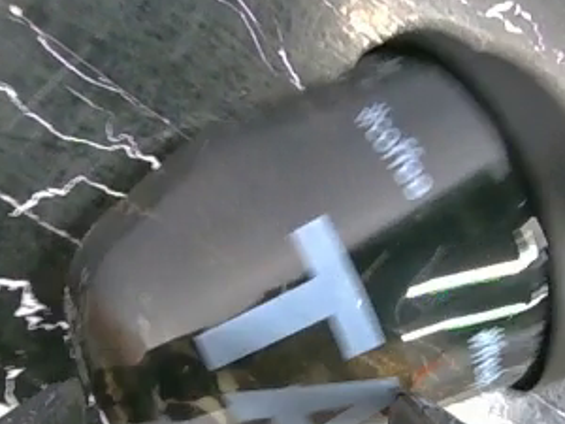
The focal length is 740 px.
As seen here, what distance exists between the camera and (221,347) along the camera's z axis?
5.29 inches

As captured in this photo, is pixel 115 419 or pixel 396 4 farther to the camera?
pixel 396 4

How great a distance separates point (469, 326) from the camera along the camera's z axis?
0.140 m

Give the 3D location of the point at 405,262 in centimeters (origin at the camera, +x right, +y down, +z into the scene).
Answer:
(2.3, 1.0, 13.6)

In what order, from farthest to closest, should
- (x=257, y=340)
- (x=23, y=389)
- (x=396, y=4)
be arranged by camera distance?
(x=396, y=4) → (x=23, y=389) → (x=257, y=340)

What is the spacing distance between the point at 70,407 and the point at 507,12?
179mm

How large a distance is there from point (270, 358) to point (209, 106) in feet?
0.313

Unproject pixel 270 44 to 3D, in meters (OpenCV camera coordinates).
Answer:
(-0.004, -0.047, 0.215)

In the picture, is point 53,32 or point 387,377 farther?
point 53,32

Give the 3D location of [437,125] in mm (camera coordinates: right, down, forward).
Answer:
(29, -16, 142)

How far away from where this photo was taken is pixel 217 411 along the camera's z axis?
13.7 cm

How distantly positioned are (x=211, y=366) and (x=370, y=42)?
0.124 m

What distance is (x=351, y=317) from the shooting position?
0.135 meters

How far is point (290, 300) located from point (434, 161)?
37mm

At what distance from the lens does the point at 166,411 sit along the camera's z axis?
0.138 meters

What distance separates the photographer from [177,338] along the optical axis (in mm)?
135

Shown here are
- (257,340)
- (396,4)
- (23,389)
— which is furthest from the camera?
(396,4)

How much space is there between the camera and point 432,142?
14.0 centimetres

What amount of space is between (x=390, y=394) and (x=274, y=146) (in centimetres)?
5.4

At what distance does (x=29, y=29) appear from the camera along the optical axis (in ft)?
0.650

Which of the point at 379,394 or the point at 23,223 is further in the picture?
the point at 23,223

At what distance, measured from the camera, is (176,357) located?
0.135 m

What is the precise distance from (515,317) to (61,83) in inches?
5.14
